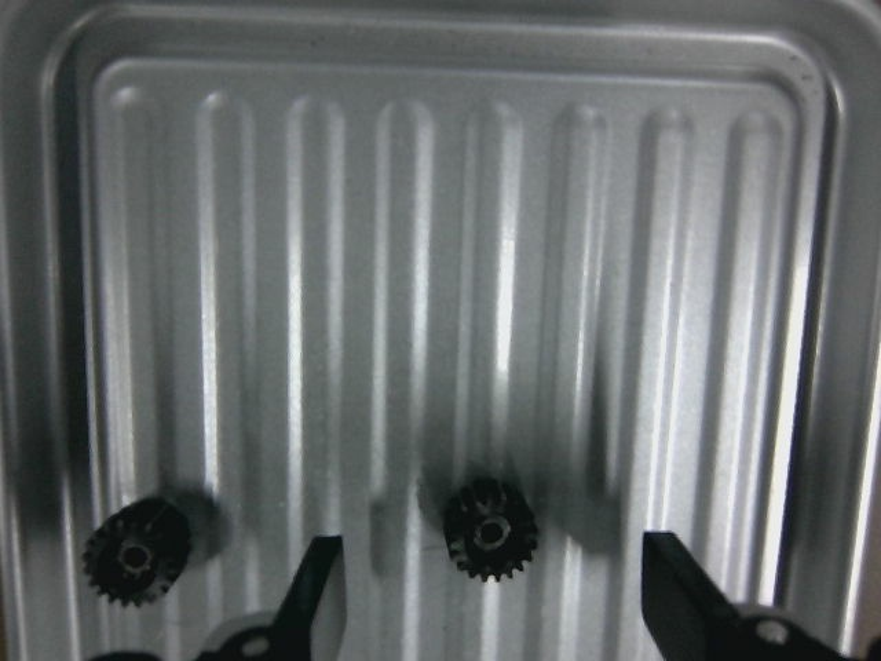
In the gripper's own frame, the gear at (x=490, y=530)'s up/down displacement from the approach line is 11 millimeters up.
